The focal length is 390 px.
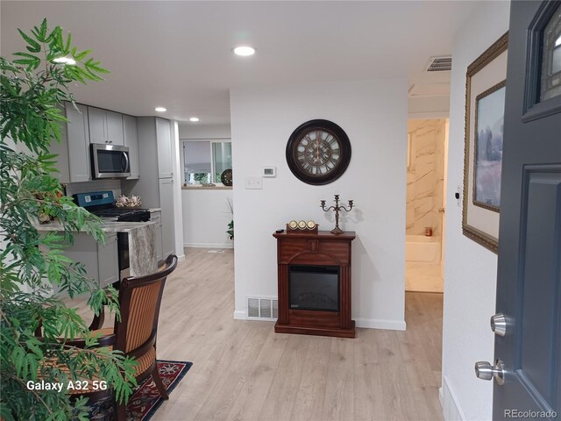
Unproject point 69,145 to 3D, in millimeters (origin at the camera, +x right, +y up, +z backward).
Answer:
(-2399, 743, -4438)

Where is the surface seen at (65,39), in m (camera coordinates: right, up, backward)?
(-1.31, 1.04, -2.37)

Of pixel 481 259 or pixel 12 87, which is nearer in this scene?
pixel 12 87

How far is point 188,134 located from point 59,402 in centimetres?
647

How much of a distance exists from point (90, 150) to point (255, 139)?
2.39m

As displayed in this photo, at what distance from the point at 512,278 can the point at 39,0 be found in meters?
2.17

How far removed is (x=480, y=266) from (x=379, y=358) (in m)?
1.57

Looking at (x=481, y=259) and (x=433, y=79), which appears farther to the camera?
(x=433, y=79)

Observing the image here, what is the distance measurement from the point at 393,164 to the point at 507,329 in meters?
2.62

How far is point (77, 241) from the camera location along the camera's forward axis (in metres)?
4.30

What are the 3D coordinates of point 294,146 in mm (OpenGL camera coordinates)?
(125, 584, -3582)

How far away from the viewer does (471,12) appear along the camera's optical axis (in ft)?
6.30

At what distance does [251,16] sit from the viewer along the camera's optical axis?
1971 mm

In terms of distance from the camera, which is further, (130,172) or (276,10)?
(130,172)

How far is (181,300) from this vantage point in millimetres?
4434

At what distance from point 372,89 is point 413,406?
8.13 feet

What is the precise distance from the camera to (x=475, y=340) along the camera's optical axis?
71.0 inches

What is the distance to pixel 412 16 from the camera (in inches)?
78.3

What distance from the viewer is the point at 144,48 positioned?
2467 mm

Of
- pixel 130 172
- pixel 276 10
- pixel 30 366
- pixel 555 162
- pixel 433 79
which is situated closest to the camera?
pixel 555 162

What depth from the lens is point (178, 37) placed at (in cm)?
227

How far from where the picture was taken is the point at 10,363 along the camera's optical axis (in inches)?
40.4

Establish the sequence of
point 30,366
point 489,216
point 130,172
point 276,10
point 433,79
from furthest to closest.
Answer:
point 130,172 → point 433,79 → point 276,10 → point 489,216 → point 30,366
